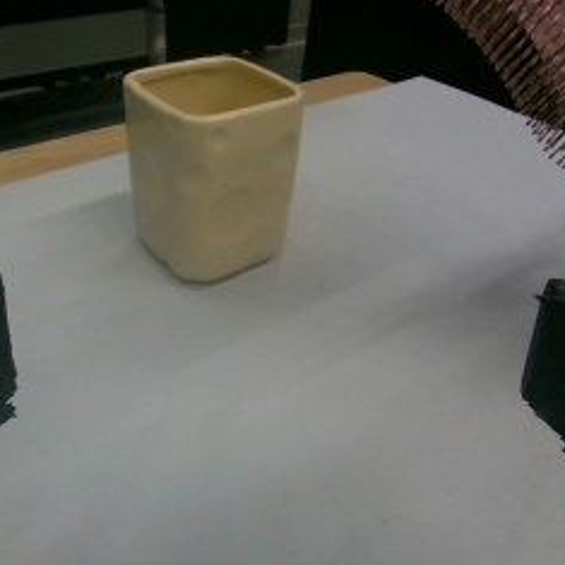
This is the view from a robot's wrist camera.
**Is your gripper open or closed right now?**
It's open.

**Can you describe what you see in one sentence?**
A cream-coloured, square-shaped cup with rounded corners stands on a white sheet covering a table, with a pinkish-brown bristly object at the upper right and dark gripper fingers at the left and right edges.

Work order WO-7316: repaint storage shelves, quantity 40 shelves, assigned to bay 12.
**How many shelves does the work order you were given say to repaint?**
40 shelves

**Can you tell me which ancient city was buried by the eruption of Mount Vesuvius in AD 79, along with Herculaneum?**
Pompeii

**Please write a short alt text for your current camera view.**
A pale yellow square cup sits on a white-covered table between dark gripper fingers.

**which is deeper the object at column 563, row 70 or the cup at column 215, row 169
Return JSON.**
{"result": "cup"}

